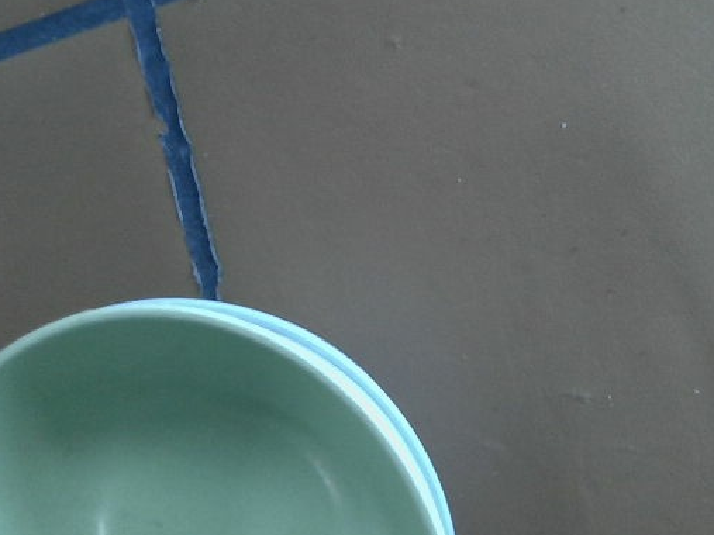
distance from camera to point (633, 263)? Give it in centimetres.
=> 19.8
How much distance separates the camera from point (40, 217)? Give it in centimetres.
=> 23.2
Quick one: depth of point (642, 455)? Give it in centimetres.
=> 20.0
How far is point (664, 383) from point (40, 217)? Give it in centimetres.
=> 21.5
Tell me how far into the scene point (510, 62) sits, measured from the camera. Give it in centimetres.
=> 20.1
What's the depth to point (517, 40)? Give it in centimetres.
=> 20.0
